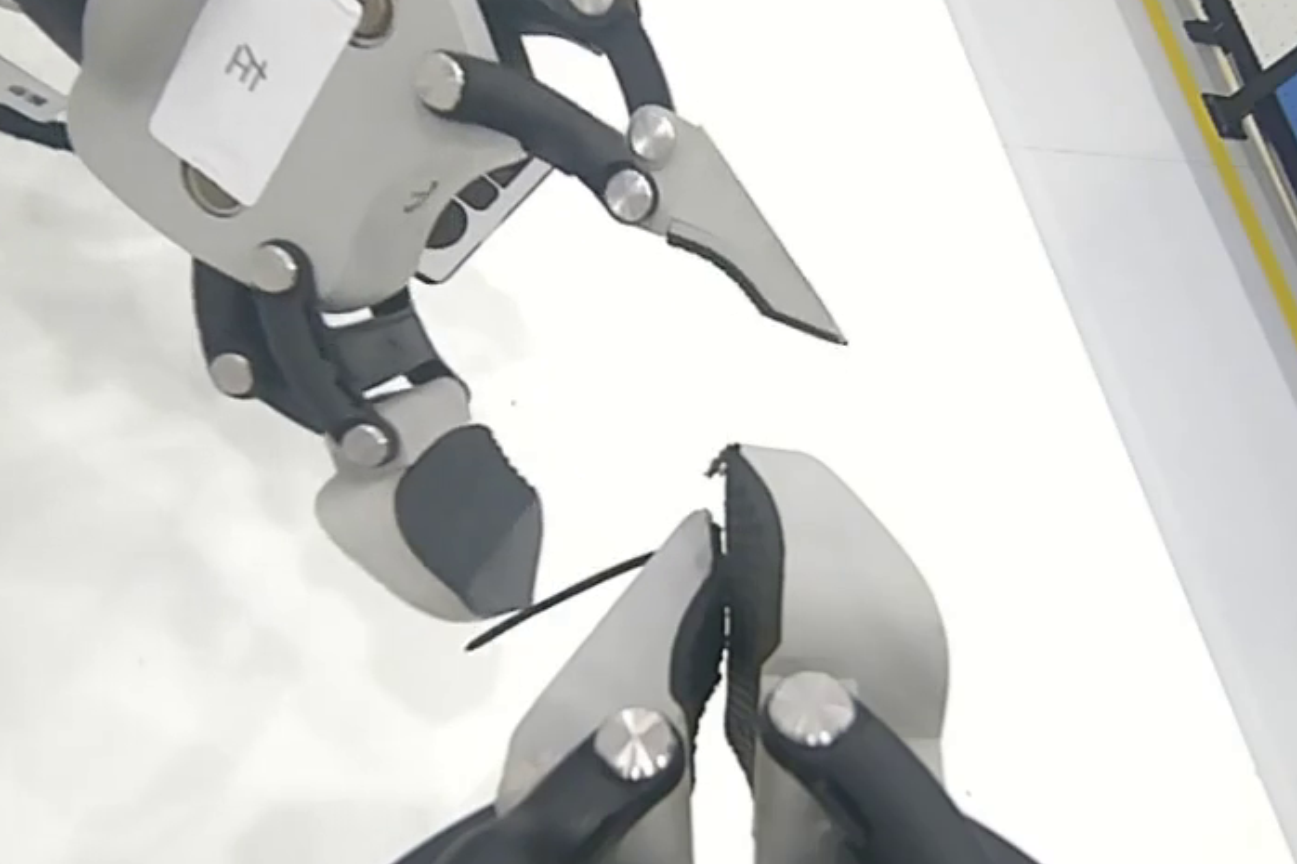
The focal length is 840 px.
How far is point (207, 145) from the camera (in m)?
0.136
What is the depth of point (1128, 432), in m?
1.616
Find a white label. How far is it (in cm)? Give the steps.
Position in the image: (259, 52)
Edge pixels: (192, 29), (315, 97)
Apparent size = √((315 - 192)² + (97 - 29)²) = 141 px
True size ≈ 2.1 cm
Depth = focal length · true size / apparent size = 840 · 2.1 / 141 = 12.5 cm
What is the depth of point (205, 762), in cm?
25.5
